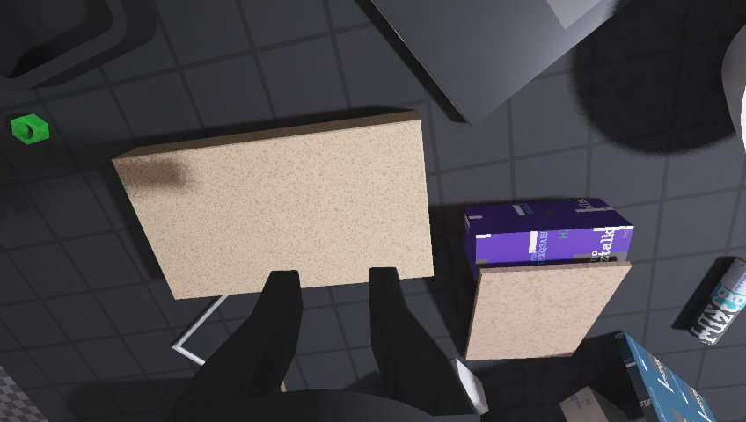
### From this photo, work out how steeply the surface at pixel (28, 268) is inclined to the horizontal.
0°

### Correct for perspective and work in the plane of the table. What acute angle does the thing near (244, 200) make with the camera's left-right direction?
8°

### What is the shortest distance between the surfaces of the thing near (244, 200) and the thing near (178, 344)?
1.2 cm

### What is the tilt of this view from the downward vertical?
26°

